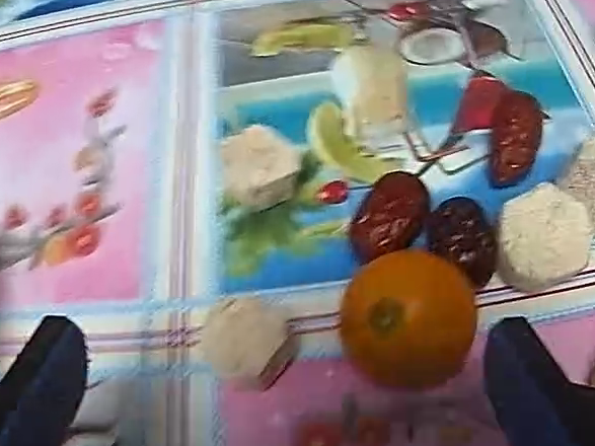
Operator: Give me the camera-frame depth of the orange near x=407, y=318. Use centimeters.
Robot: 12.9 centimeters.
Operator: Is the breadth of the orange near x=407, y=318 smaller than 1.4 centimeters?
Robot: Nope.
